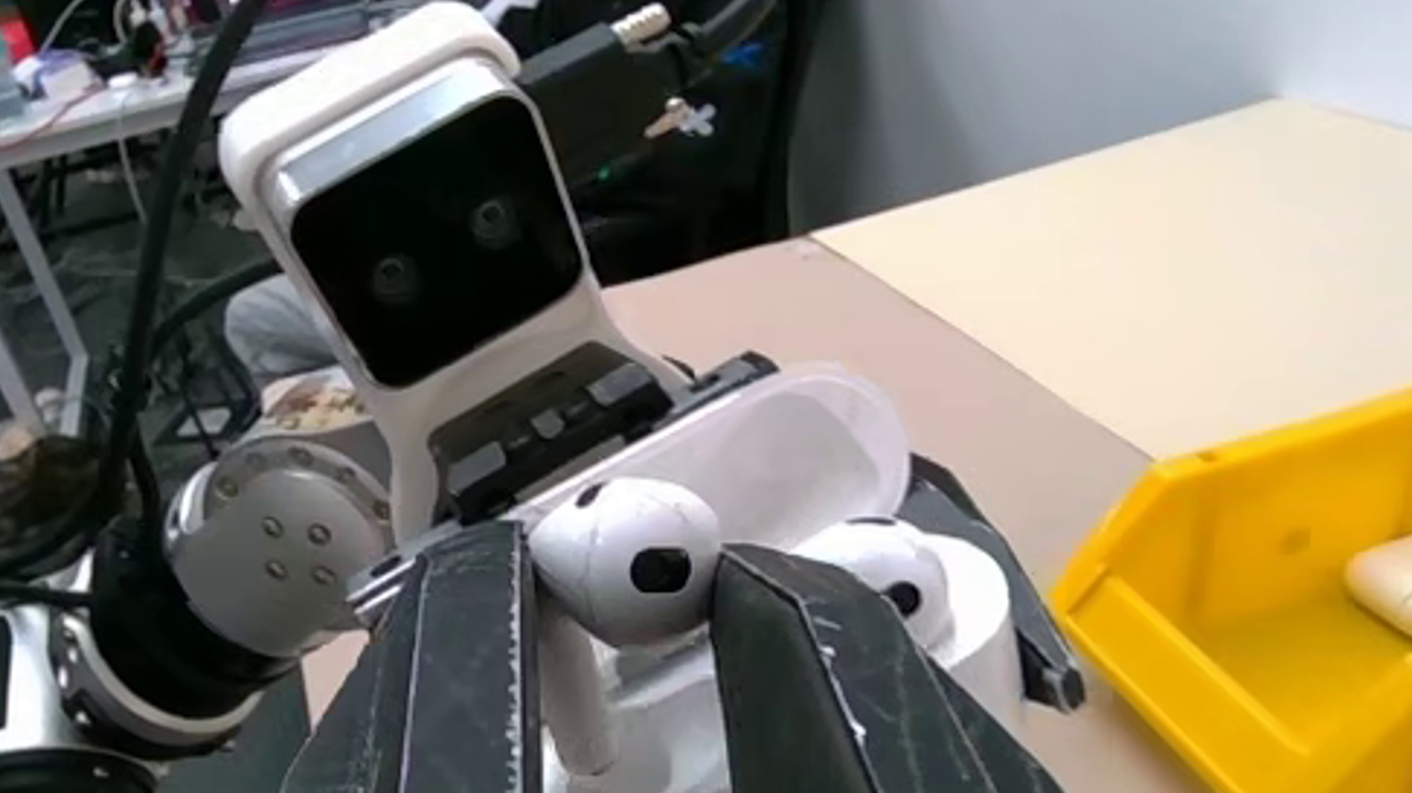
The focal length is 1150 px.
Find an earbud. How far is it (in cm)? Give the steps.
Position in the image: (629, 550)
Opposite edges: (580, 491), (695, 626)
Size in the image = sqrt((695 - 580)^2 + (626 - 491)^2) = 177 px
Actual size ≈ 1.6 cm
Depth = focal length * actual size / size in the image = 1150 * 1.6 / 177 = 10.4 cm
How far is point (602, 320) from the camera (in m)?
0.20
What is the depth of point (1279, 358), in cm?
54.0
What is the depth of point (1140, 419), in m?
0.52
